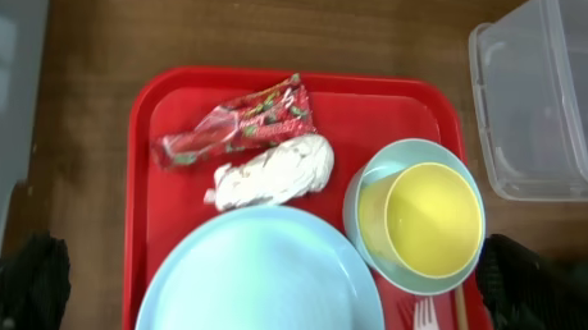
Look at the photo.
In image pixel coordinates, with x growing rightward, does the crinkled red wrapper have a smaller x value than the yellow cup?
yes
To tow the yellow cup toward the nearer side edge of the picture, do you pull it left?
no
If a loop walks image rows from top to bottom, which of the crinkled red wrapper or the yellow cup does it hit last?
the yellow cup
